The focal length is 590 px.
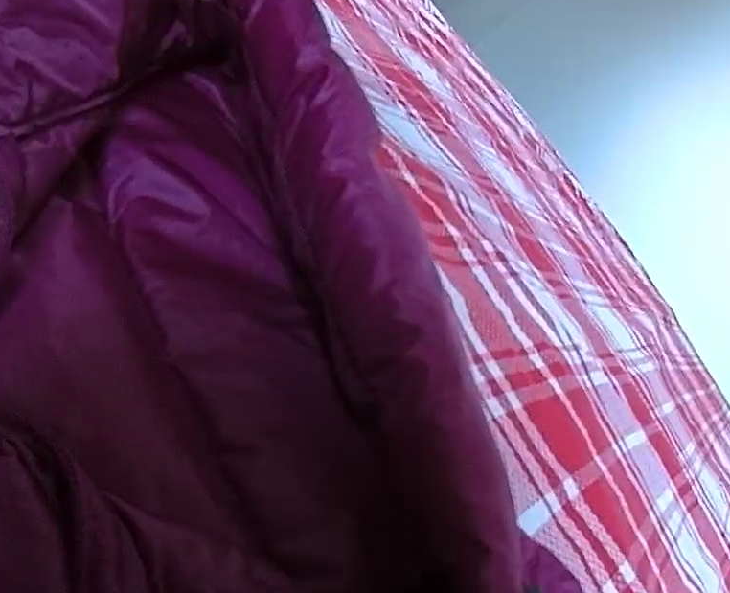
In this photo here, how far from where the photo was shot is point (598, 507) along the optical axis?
20.2 cm

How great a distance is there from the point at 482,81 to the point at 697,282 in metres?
1.210

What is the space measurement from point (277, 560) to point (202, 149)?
86mm

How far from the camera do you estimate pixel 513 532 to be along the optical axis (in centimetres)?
9.2

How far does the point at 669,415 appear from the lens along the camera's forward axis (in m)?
0.407

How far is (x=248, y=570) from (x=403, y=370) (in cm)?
4.3

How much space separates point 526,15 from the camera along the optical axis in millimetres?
2038

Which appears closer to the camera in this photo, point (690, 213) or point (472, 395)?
point (472, 395)

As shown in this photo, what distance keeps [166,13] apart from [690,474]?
411mm

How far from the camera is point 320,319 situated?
10.8 centimetres

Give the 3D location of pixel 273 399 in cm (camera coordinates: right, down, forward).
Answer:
(-1.6, 1.8, 10.3)

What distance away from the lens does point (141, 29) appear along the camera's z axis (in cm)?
12.6

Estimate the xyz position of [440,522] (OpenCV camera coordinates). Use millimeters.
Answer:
(12, 37, 92)

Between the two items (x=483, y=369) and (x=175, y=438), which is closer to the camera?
(x=175, y=438)

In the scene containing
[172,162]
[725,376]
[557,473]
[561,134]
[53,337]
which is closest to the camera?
[53,337]

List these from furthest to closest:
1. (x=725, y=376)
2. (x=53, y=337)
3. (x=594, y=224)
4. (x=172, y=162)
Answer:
(x=725, y=376) > (x=594, y=224) > (x=172, y=162) > (x=53, y=337)

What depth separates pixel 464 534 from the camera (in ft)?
0.295

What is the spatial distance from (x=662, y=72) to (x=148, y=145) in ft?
6.854

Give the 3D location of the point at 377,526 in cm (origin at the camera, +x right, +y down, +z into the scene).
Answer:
(0.2, 4.0, 9.8)

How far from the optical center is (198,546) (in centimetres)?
8.7

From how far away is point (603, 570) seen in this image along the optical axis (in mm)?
175

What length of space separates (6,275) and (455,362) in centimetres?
8.3

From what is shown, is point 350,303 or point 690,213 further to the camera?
point 690,213
